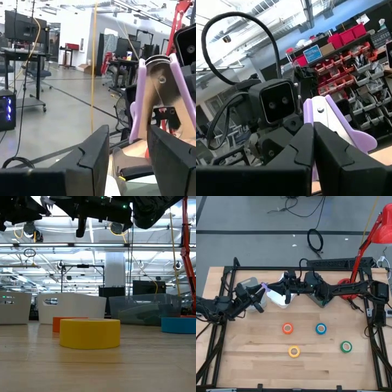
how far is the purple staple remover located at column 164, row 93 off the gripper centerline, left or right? Close to 0.8 in to the right.
